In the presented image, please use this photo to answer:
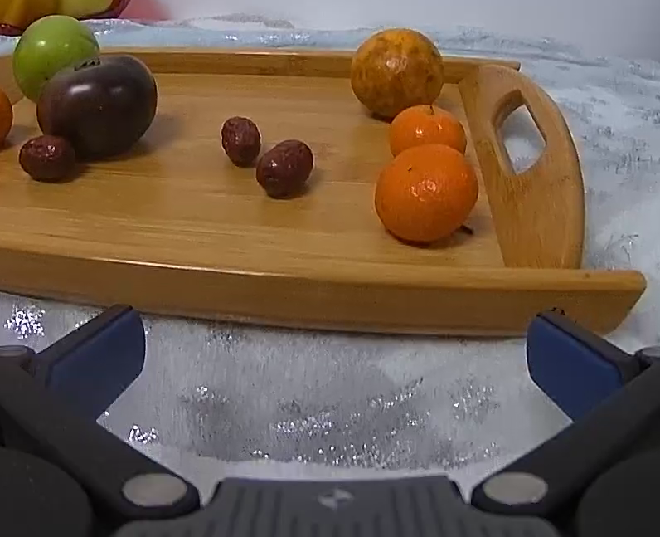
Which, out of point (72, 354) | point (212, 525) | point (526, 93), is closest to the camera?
point (212, 525)

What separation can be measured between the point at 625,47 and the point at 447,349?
0.687 meters

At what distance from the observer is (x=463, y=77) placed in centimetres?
39.7

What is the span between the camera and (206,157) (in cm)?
30.7

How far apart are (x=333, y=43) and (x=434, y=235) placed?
35.7 centimetres

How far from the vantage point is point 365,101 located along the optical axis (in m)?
0.338

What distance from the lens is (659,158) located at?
0.339 m

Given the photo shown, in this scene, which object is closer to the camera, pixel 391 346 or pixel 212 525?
pixel 212 525

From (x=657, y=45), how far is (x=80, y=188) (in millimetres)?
746

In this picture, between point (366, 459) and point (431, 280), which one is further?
point (431, 280)

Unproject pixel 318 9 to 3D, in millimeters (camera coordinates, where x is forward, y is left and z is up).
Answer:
(738, 15, 327)

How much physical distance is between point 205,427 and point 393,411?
58 mm

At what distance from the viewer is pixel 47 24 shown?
334 millimetres

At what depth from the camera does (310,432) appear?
18.3 centimetres

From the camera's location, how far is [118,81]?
284 mm

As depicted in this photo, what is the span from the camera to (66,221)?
0.255 metres

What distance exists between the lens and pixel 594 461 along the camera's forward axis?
65 millimetres

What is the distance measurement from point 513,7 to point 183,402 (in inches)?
27.24

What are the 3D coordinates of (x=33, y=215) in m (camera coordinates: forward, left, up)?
(0.258, 0.134, 0.020)

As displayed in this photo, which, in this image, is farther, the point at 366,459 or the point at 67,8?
the point at 67,8

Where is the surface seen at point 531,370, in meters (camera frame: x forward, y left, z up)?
(0.133, -0.045, -0.024)

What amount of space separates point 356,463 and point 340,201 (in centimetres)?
13.1

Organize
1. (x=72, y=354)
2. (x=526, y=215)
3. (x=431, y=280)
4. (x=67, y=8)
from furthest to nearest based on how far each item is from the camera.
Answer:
(x=67, y=8)
(x=526, y=215)
(x=431, y=280)
(x=72, y=354)
